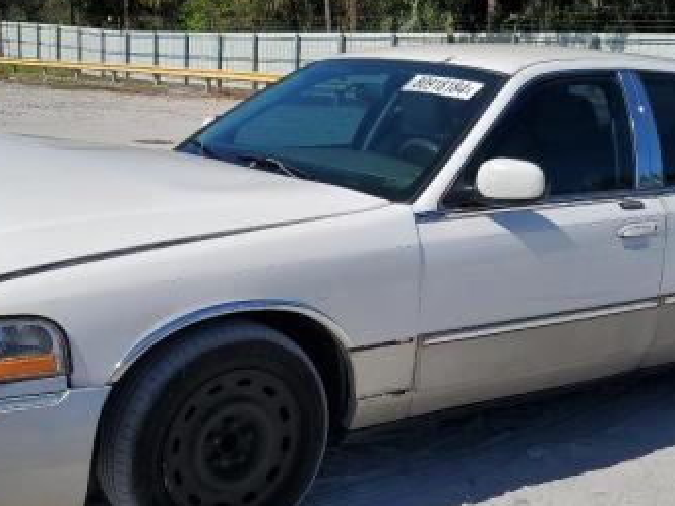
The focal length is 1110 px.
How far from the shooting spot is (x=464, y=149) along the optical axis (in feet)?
13.0

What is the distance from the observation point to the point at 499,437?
4.58m

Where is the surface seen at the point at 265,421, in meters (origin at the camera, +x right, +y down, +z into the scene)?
(-0.23, 0.53, 3.49)

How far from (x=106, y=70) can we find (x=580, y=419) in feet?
112

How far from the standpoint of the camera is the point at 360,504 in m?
3.89

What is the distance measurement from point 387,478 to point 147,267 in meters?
1.41

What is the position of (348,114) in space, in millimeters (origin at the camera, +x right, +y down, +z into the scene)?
(46, -552, 4479)

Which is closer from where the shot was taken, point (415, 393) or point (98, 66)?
point (415, 393)

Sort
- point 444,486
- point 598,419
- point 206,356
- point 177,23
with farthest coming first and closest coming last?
point 177,23 > point 598,419 > point 444,486 > point 206,356

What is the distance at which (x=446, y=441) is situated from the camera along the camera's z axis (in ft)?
14.8

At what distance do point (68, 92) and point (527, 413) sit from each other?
2893 centimetres

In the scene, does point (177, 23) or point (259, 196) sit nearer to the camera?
point (259, 196)

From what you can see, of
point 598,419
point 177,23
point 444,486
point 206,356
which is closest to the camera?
point 206,356

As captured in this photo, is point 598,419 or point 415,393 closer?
point 415,393

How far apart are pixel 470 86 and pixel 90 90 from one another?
30928mm

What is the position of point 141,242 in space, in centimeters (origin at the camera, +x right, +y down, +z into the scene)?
(-58, -3, 330)

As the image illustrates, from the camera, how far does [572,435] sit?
4650 millimetres

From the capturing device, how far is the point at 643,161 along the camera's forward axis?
4505 millimetres

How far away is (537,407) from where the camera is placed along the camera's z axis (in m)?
4.97

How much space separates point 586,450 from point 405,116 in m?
1.54

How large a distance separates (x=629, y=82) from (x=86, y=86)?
33.0 m

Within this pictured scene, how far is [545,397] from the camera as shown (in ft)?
14.3

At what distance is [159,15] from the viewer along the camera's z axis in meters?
58.1
